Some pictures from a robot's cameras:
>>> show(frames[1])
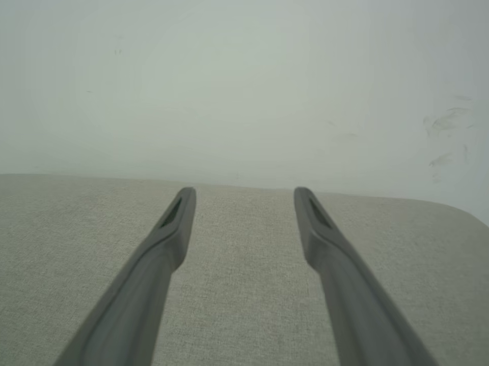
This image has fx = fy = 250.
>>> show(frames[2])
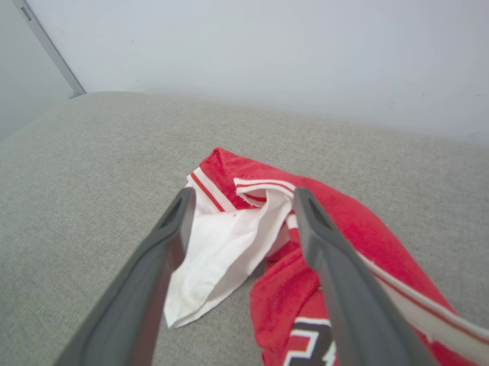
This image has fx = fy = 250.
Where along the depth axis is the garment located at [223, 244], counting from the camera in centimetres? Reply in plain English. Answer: The garment located at [223, 244] appears at a camera distance of 18 cm.
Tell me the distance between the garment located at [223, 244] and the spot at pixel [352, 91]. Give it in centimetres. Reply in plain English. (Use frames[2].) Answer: Measured in 3D, the distance from the garment located at [223, 244] to the spot at pixel [352, 91] is 38 cm.
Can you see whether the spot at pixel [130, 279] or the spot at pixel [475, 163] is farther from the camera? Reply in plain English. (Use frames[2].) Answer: Given the spot at pixel [130, 279] and the spot at pixel [475, 163], the farther one from the lens is the spot at pixel [475, 163].
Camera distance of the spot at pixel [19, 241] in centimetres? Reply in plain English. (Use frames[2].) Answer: The spot at pixel [19, 241] is at a depth of 25 cm.
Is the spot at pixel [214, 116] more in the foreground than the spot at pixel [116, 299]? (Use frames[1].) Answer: No.
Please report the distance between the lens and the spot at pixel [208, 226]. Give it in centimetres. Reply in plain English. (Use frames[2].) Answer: Looking through the camera, the spot at pixel [208, 226] is about 20 cm away.
